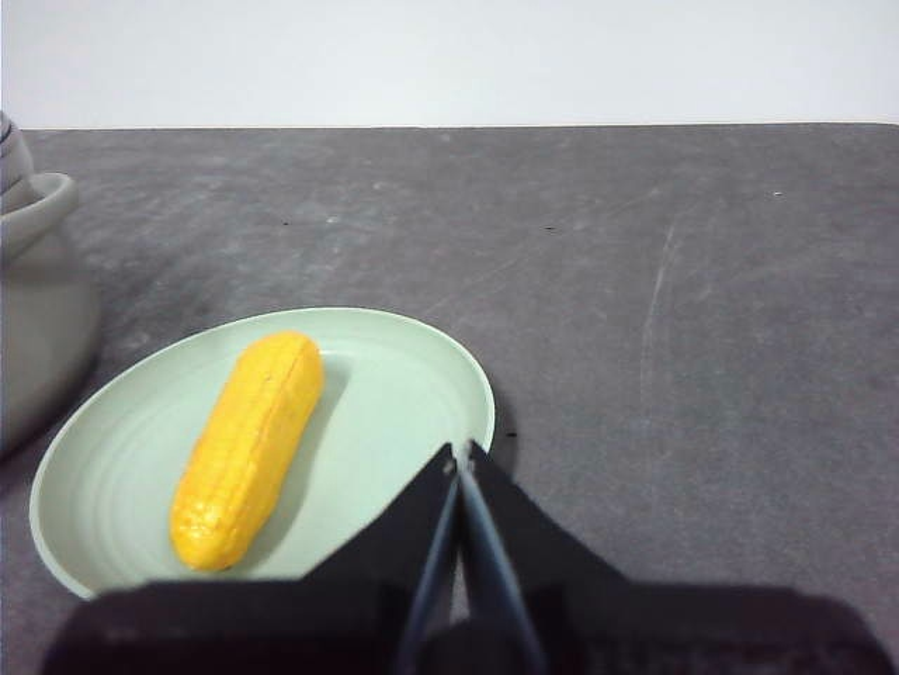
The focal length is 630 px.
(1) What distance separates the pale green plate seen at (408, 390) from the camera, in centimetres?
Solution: approx. 33.8cm
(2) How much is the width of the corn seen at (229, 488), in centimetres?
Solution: approx. 3.9cm
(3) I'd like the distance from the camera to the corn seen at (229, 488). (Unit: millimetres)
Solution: approx. 247mm
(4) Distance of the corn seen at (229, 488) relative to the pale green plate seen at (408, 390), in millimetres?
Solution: approx. 114mm
